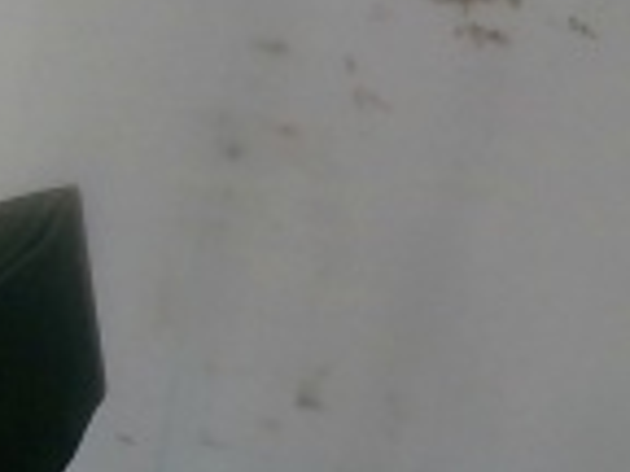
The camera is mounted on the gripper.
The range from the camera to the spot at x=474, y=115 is 26.2 cm.
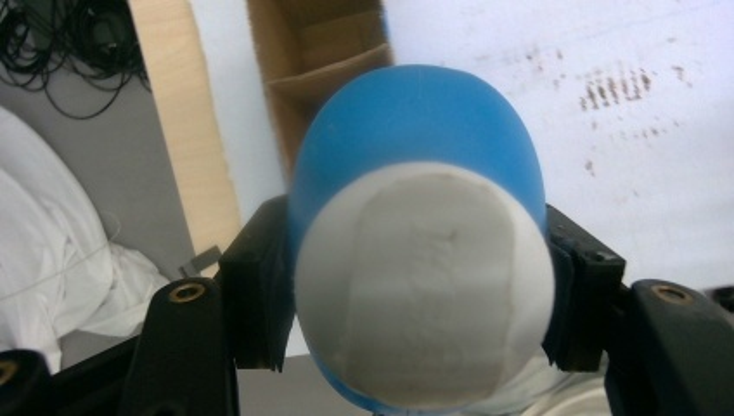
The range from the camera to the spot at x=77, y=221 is 118.6 cm.
